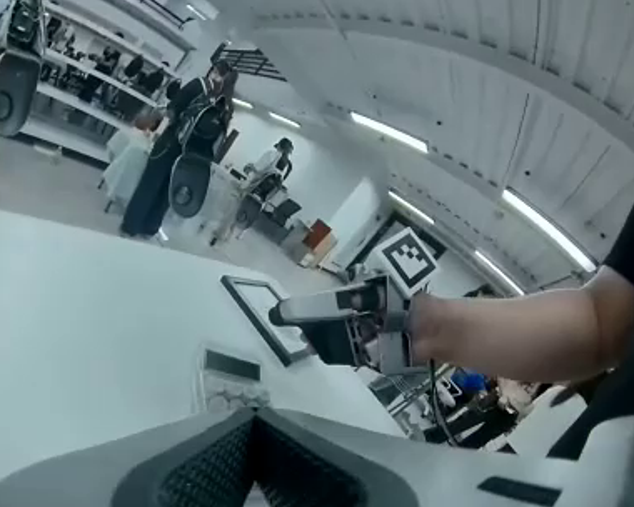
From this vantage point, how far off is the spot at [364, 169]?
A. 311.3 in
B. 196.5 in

B

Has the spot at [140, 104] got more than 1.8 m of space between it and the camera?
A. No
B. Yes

B

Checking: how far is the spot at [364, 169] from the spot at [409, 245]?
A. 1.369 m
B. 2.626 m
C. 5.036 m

C

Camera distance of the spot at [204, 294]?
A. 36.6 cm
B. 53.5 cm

A

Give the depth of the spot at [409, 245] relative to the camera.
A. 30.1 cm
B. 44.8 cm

A

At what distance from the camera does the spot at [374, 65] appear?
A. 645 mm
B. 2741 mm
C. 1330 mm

B

